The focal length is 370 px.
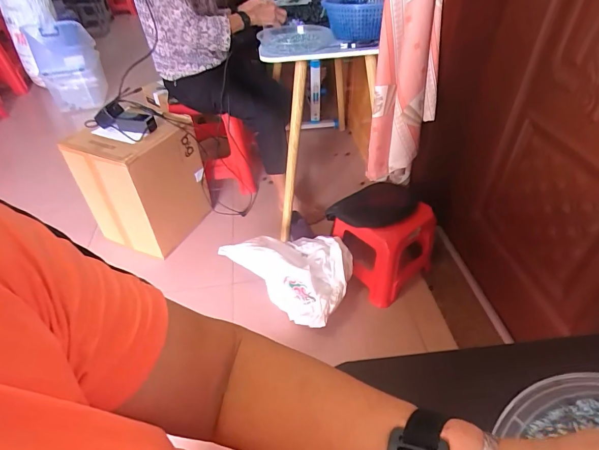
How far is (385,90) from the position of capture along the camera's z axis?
3.813ft

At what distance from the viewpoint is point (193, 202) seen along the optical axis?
160.9 centimetres

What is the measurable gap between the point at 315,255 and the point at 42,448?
1.12 m

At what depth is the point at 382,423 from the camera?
0.24 metres

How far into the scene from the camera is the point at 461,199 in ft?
4.41

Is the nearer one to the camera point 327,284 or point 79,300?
point 79,300

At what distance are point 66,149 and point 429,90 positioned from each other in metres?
1.23

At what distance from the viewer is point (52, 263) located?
0.20m

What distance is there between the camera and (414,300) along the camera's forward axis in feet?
4.31

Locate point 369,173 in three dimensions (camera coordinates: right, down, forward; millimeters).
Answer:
(261, -189, 1373)

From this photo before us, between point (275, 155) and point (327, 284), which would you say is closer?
point (327, 284)

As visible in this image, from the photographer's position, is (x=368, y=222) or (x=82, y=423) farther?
(x=368, y=222)

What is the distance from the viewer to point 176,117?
1.47m

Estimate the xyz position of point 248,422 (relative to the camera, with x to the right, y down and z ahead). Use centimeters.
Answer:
(-3.8, 14.9, 27.9)

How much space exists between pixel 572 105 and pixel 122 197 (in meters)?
1.33

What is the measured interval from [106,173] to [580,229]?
4.616 feet

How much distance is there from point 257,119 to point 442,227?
0.83m

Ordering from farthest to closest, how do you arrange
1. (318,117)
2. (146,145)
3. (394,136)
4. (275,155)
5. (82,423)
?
(318,117) > (275,155) > (146,145) > (394,136) > (82,423)

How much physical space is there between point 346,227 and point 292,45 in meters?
0.60

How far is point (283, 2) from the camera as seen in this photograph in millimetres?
1618

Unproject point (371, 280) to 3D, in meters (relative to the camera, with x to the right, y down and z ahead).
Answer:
(0.248, 0.189, 1.267)

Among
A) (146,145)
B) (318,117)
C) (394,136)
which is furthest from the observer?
(318,117)

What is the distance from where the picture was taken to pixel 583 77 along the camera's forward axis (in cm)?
77.3
